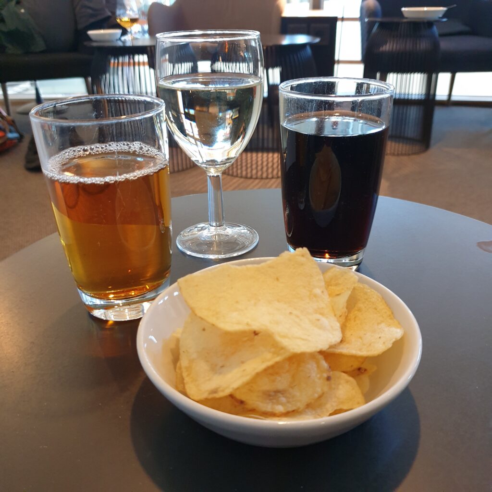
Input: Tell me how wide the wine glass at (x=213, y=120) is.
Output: 6.1 cm.
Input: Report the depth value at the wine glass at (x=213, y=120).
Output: 50.1 cm.
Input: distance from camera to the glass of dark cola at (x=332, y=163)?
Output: 44.1 cm.
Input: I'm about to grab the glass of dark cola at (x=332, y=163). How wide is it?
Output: 6.0 cm.
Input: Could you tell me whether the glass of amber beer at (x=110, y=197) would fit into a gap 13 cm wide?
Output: Yes.
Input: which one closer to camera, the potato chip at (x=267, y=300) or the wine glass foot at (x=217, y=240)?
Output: The potato chip.
